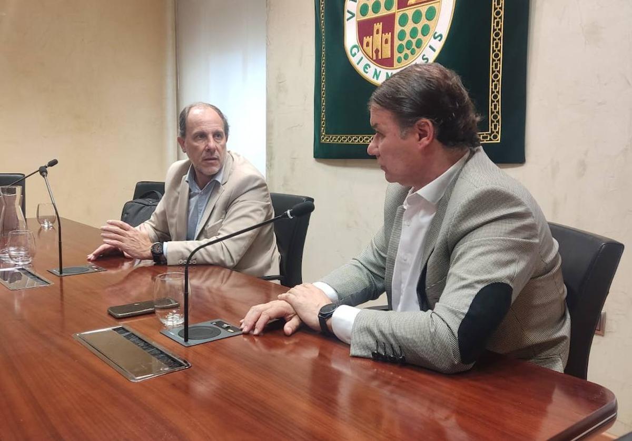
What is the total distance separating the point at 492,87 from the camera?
235 centimetres

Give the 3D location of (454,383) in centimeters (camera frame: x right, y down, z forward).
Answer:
(25, 29, 98)

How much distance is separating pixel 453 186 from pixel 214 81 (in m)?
3.38

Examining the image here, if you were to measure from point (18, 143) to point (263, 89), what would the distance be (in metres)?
1.86

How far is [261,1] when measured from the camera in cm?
375

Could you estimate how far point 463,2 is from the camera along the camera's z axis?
7.95 feet

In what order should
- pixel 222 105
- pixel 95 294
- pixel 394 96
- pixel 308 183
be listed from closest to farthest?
pixel 394 96
pixel 95 294
pixel 308 183
pixel 222 105

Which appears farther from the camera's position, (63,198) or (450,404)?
(63,198)

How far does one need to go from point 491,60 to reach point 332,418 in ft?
6.41

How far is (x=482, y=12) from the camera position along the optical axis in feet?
7.75

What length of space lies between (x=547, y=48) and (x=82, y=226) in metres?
2.32

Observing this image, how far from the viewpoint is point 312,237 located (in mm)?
3396

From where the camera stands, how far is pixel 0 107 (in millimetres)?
3910

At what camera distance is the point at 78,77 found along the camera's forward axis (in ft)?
13.8

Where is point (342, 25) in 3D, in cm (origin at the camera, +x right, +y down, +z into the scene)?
(14, -108, 302)

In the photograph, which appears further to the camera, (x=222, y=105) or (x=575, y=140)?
(x=222, y=105)

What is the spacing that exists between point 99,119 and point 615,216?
3.76 metres

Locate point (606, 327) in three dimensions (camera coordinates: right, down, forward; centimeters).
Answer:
(111, 41, 208)

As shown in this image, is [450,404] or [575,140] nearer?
[450,404]

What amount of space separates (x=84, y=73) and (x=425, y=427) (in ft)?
13.8

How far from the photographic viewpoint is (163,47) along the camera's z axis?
463 cm

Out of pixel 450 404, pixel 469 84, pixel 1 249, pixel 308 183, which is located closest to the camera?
pixel 450 404

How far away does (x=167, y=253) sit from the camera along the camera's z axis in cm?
194
